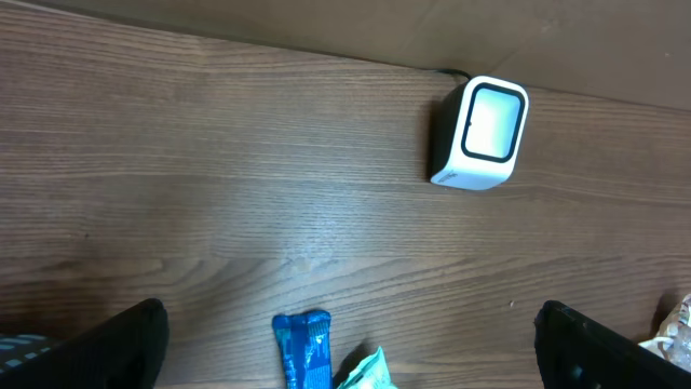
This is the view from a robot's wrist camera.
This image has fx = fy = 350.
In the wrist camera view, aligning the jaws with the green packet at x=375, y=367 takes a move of three centimetres to the right and twenty-seven centimetres down.
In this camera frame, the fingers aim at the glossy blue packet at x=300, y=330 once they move down.
